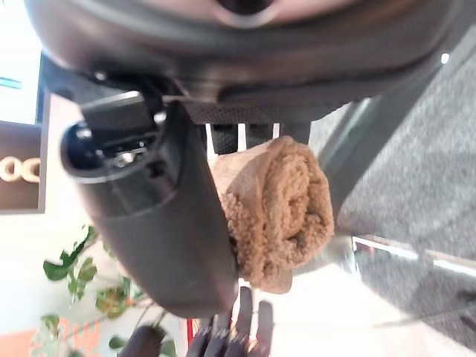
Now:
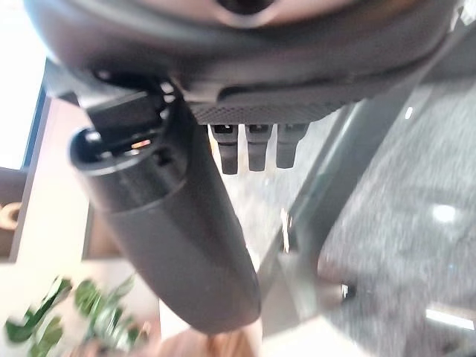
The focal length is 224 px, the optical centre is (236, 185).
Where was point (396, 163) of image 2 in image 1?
[434, 111]
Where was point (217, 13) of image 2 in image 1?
on the gripper
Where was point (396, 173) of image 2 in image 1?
[433, 122]
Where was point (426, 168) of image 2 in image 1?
[468, 116]
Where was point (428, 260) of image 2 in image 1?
[454, 214]
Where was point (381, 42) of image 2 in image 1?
on the gripper
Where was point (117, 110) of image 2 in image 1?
on the gripper
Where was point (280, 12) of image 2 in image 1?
on the gripper
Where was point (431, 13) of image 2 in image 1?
on the gripper
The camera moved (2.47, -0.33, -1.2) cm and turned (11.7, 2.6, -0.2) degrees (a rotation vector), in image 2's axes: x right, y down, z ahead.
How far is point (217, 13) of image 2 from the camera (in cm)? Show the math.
In image 1: it moves with the camera, so can't triangulate
Depth by eye ≈ 4.0 cm
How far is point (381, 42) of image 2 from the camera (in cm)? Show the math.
In image 1: it moves with the camera, so can't triangulate
Depth by eye ≈ 4.6 cm
